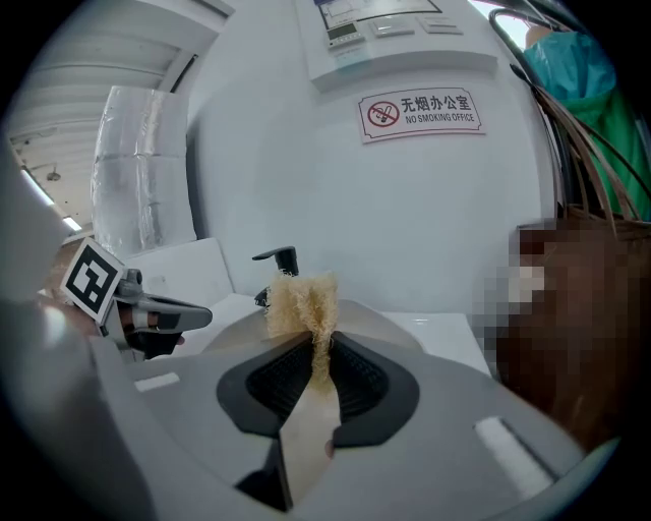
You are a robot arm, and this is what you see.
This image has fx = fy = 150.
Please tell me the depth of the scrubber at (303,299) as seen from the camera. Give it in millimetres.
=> 112 mm.
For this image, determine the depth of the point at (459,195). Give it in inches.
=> 8.6 in.
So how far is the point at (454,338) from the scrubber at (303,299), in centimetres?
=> 27.8 cm.
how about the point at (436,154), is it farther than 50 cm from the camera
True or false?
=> False.
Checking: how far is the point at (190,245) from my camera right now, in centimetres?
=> 43.5 cm.
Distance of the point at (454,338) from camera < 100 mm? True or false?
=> False.
